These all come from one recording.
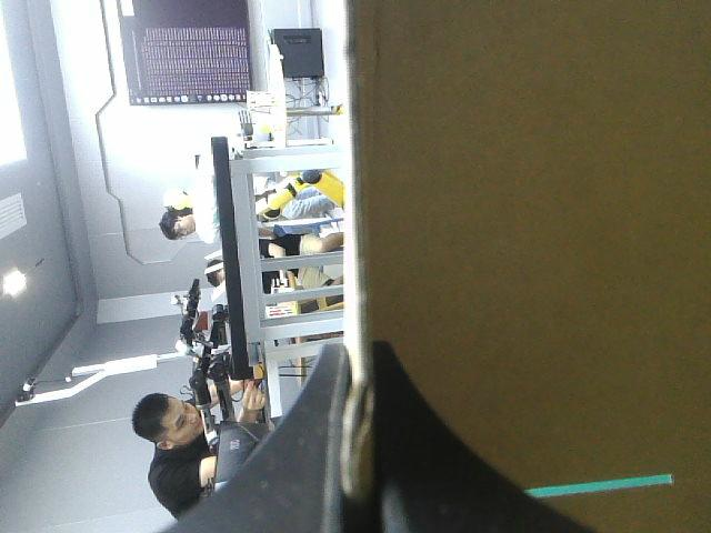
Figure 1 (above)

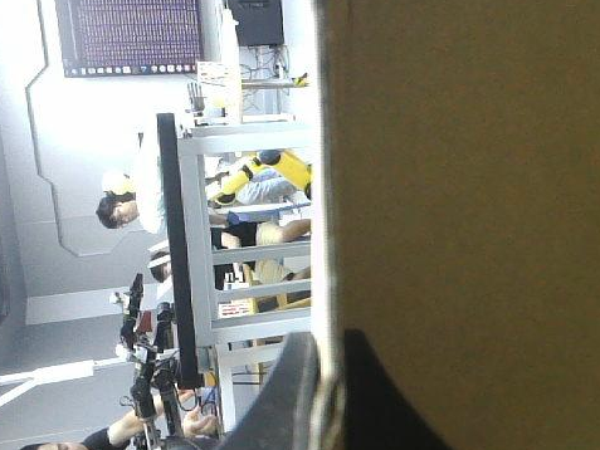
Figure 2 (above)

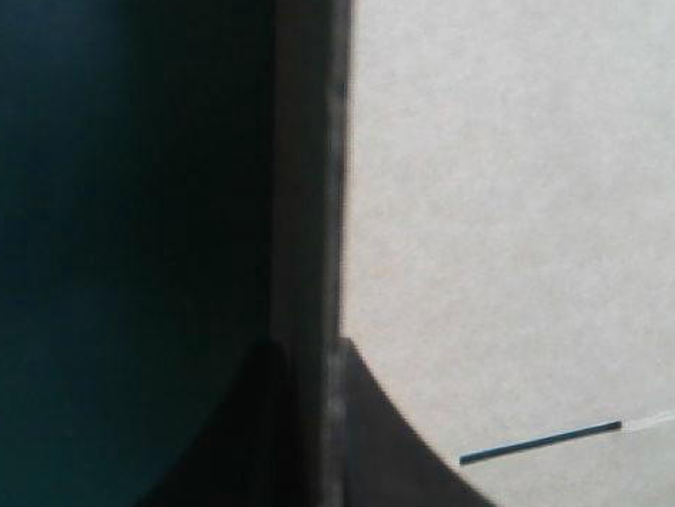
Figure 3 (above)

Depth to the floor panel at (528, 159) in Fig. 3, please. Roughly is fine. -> 0.2 metres
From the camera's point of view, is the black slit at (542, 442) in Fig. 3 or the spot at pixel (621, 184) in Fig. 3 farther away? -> the black slit at (542, 442) in Fig. 3
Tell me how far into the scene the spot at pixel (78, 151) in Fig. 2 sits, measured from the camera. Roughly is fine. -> 4.9 metres
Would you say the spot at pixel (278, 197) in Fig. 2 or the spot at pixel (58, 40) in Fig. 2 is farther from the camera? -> the spot at pixel (58, 40) in Fig. 2
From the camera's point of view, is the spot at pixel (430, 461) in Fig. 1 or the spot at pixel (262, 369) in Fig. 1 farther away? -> the spot at pixel (262, 369) in Fig. 1
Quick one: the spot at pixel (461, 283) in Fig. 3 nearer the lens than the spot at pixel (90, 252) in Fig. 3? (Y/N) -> N
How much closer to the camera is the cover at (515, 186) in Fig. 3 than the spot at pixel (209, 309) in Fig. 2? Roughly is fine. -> 1.6 metres
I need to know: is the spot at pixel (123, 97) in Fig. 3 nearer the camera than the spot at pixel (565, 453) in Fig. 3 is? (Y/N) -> Y
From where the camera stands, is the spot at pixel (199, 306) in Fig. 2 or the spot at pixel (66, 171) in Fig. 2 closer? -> the spot at pixel (199, 306) in Fig. 2
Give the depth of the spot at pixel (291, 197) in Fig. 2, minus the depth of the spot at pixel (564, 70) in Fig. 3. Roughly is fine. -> 3.6 metres
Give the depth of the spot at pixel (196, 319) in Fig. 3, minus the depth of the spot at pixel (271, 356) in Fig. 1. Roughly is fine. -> -1.8 metres
